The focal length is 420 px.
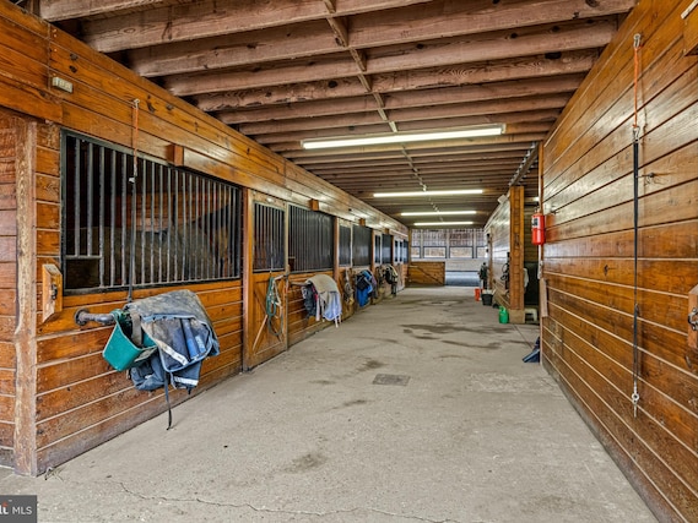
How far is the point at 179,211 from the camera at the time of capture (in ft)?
12.1

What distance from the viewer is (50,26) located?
2.38m

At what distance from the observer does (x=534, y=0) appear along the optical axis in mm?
2441

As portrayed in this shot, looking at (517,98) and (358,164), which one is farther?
(358,164)

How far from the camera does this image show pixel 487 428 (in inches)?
115

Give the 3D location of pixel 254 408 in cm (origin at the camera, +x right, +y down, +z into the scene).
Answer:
(-75, 117, 332)

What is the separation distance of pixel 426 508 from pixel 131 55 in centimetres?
347

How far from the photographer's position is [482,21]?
2548 mm

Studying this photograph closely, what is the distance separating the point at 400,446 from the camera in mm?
2630

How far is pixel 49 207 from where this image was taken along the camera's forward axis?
7.68ft

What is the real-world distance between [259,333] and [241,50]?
2.91 m

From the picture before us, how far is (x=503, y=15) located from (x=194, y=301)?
272cm

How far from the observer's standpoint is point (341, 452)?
255cm

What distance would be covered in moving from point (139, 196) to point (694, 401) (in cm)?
408

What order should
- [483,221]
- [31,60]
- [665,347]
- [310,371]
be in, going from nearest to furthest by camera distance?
[665,347] < [31,60] < [310,371] < [483,221]

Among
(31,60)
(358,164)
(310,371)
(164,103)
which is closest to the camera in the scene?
(31,60)

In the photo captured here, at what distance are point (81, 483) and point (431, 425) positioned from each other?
214 cm

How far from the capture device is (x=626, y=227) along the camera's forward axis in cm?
232

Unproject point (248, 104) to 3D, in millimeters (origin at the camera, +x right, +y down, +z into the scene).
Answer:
(-888, -1384, 3674)

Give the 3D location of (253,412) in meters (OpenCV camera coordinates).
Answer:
(-0.74, 1.17, 3.24)

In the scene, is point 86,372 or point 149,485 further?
point 86,372

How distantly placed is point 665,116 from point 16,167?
3283 mm

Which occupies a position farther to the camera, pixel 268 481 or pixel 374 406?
pixel 374 406
